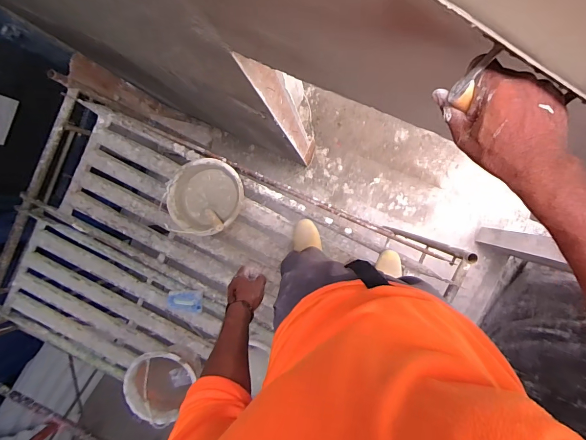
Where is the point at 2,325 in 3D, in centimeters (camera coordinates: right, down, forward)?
(-154.9, 56.0, 181.4)

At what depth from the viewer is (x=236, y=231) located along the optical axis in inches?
56.94

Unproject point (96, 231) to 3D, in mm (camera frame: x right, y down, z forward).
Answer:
(-891, 50, 1538)

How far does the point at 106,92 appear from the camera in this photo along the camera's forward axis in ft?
7.829

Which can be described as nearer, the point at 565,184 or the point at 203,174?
the point at 565,184

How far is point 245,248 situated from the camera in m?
1.453

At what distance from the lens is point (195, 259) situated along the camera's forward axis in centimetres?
149.6

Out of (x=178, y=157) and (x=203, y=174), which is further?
(x=178, y=157)

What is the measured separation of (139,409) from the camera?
4.401ft

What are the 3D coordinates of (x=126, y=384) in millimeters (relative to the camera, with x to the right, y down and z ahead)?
(-666, 657, 1361)

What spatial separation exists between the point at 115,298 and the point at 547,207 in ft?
5.495

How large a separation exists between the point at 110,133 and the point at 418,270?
1.406m

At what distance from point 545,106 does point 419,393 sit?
27.8cm

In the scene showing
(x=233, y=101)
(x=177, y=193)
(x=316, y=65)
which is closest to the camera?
(x=316, y=65)

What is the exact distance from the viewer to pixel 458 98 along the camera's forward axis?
346 mm

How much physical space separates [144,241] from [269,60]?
106.5 centimetres

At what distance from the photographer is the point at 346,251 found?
140.2cm

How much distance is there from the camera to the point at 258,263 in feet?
4.748

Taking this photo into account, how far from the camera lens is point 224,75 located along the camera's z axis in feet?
3.904

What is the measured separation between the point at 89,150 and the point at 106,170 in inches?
5.05

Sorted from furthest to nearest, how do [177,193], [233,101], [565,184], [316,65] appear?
[233,101] > [177,193] > [316,65] > [565,184]

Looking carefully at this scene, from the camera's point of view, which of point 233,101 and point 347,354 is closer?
point 347,354

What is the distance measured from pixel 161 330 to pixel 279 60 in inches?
50.52
